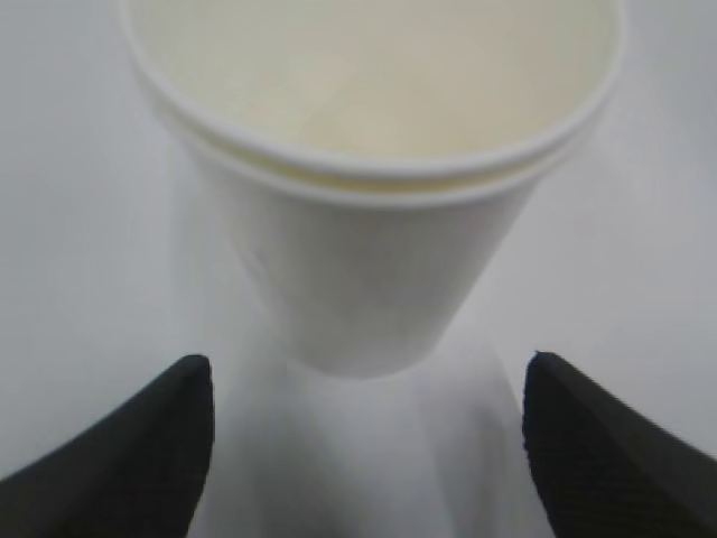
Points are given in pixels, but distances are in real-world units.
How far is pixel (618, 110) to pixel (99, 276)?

About 18.8 cm.

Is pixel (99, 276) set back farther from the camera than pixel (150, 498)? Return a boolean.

True

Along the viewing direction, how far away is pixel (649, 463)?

It's roughly 7.9 cm from the lens.

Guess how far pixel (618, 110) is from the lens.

The depth is 20.7 cm.

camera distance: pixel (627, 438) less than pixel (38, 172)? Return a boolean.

True

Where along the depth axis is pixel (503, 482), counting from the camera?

Close to 13.2 cm.

